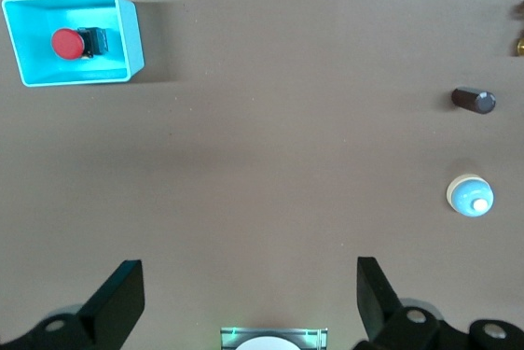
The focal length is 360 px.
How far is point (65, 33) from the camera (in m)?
0.439
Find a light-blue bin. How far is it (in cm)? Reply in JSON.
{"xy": [33, 18], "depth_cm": 47.9}
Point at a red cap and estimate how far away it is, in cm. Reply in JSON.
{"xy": [68, 42], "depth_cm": 44.1}
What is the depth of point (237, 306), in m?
0.648
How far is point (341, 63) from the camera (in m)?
0.518
